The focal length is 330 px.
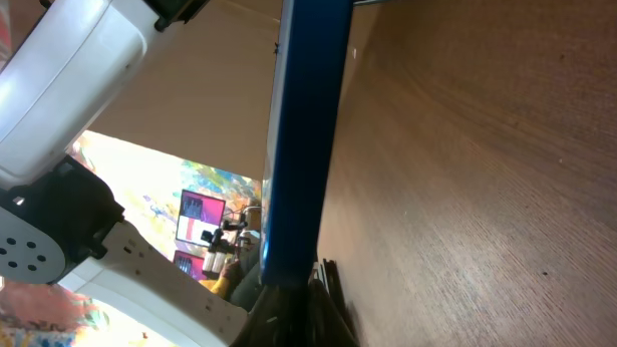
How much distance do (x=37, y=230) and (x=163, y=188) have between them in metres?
3.01

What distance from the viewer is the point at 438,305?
30.6cm

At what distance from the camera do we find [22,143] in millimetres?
227

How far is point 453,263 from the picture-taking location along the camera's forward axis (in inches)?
11.94

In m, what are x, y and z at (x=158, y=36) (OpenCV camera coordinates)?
(-0.096, -0.088, 0.205)

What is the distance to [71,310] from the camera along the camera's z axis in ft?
10.88

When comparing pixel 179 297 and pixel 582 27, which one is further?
pixel 179 297

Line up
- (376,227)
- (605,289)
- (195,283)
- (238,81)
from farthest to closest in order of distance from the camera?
(238,81), (376,227), (195,283), (605,289)

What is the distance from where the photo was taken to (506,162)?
0.28 m

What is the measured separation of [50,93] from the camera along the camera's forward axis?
21.3 centimetres

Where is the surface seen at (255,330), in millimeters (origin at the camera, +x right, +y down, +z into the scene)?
(-10, 31, 63)

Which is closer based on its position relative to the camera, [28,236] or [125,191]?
[28,236]

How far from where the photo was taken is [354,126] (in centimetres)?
67.0

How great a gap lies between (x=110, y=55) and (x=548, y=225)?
0.31 metres

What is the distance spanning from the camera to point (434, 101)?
40.5 centimetres

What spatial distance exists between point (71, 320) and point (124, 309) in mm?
4061

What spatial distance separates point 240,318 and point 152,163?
290.7 cm

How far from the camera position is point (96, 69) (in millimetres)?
209

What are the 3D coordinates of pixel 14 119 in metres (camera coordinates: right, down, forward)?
(-0.202, -0.037, 0.218)

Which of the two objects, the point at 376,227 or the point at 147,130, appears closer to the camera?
the point at 376,227

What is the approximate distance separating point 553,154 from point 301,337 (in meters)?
0.25

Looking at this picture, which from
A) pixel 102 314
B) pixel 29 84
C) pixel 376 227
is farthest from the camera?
pixel 102 314

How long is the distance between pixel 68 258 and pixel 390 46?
56.7 centimetres
